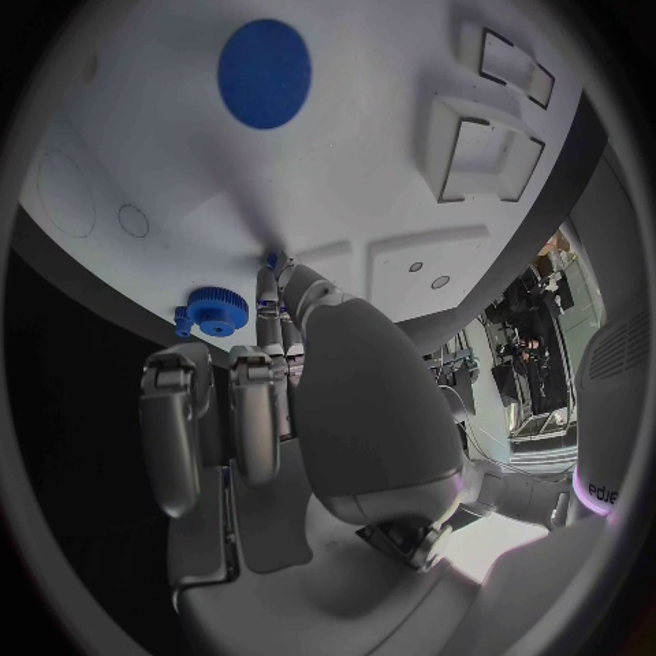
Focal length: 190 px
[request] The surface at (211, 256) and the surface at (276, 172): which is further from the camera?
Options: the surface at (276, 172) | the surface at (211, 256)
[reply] the surface at (211, 256)
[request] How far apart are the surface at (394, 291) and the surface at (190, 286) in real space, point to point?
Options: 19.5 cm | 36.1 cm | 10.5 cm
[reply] 19.5 cm
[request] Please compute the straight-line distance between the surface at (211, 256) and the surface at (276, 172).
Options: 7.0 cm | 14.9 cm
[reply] 7.0 cm
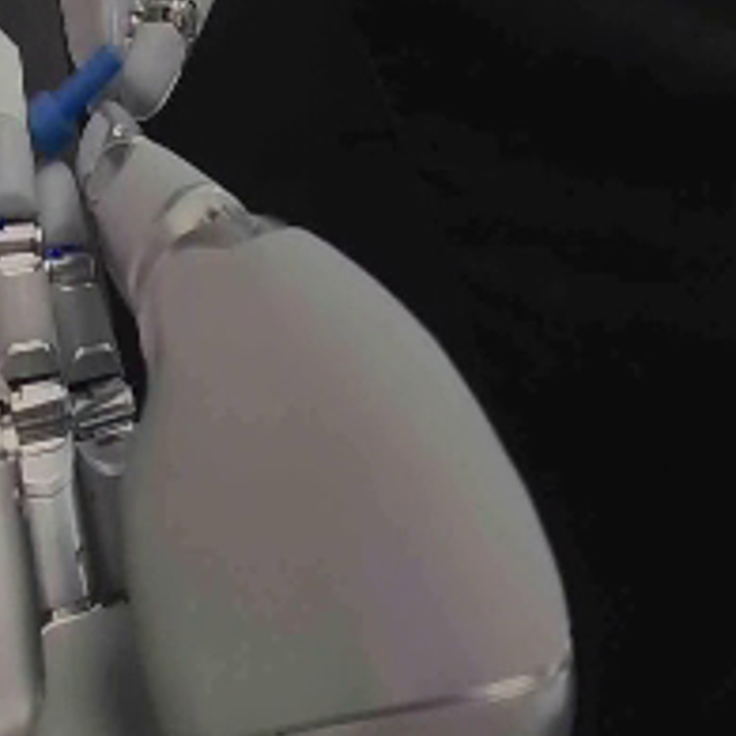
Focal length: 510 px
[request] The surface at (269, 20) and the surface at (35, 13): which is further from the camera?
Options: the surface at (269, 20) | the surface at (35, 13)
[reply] the surface at (269, 20)
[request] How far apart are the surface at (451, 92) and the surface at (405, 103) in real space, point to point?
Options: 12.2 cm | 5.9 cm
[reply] 5.9 cm
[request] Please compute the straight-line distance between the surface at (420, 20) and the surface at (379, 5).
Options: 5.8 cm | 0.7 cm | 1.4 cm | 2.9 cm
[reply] 5.8 cm
